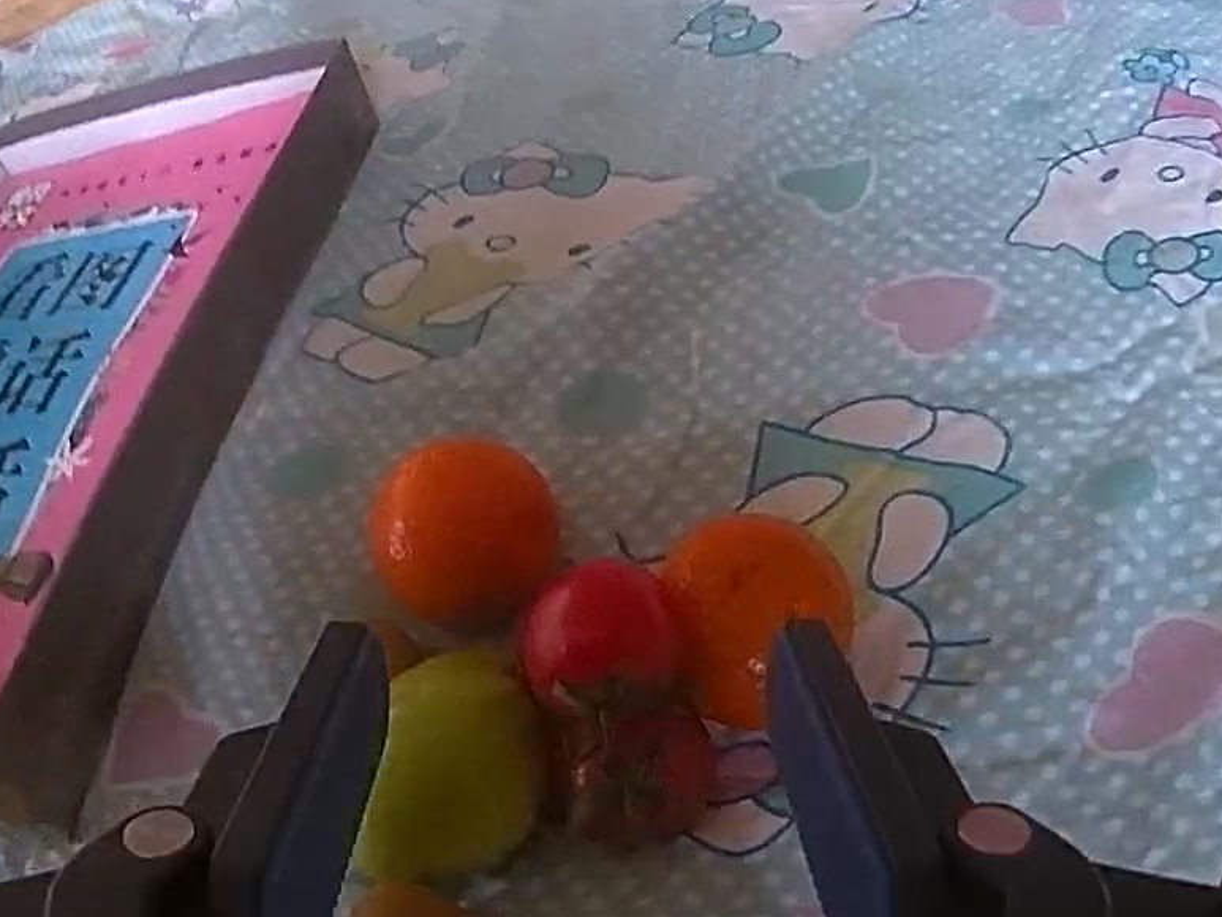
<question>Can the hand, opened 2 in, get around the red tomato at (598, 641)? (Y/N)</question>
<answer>Y</answer>
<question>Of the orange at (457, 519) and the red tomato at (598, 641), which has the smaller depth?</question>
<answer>The red tomato</answer>
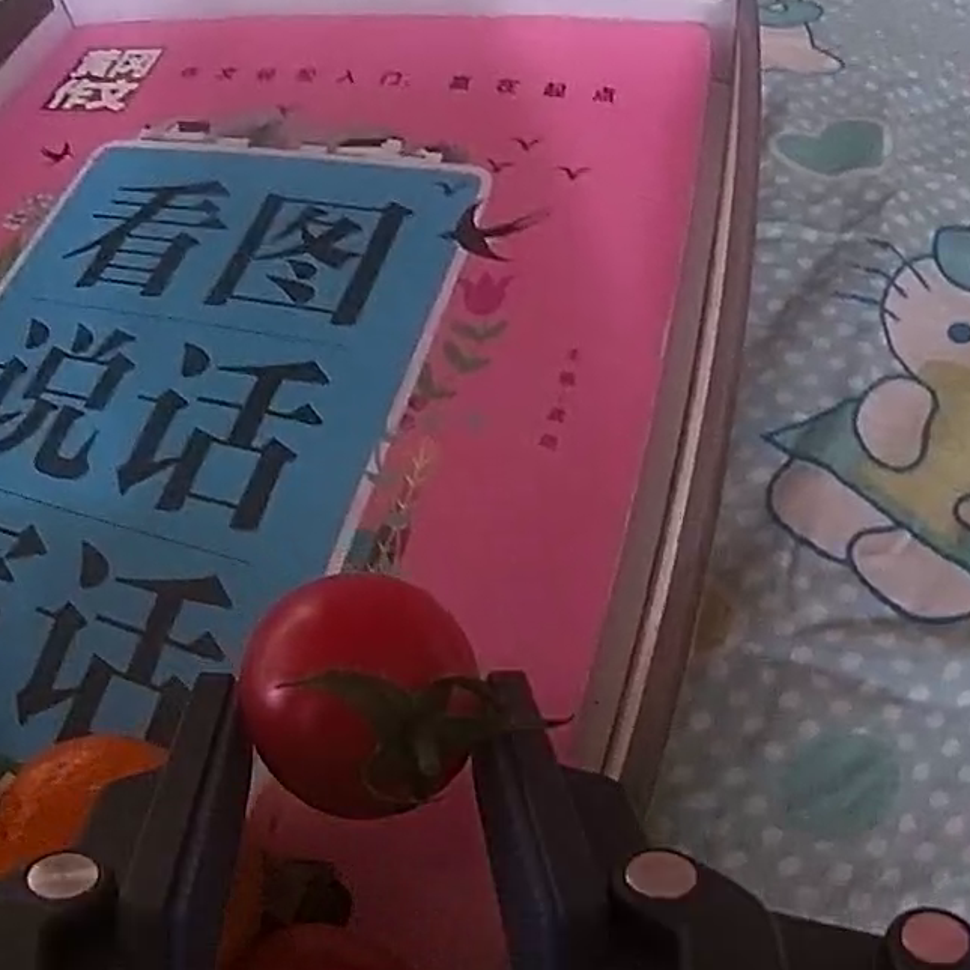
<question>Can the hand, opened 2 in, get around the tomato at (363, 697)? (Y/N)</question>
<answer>Y</answer>
